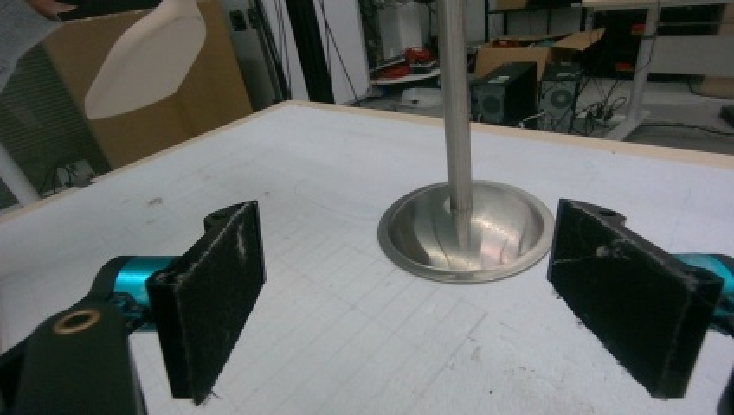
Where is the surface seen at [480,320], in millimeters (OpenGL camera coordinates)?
(73, -73, -240)

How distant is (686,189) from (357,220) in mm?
285

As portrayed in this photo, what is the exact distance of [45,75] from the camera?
2.06 metres

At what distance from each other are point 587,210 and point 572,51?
2.57 m

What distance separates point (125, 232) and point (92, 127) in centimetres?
163.1

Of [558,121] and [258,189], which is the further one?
[558,121]

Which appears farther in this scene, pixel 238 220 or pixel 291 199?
pixel 291 199

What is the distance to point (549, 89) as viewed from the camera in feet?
5.25

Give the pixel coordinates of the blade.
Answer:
[142, 56]

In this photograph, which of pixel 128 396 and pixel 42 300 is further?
pixel 42 300

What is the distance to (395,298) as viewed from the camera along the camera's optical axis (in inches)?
10.57

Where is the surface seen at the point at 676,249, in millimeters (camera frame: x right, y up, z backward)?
(217, -30, -262)

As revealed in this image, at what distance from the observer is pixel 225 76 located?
191.9 centimetres

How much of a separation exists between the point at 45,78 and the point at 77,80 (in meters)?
0.74

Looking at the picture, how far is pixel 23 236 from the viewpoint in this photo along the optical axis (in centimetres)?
46.6

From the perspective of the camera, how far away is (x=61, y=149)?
7.181 feet

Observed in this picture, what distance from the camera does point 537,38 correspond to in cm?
263.3

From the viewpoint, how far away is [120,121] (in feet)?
5.65
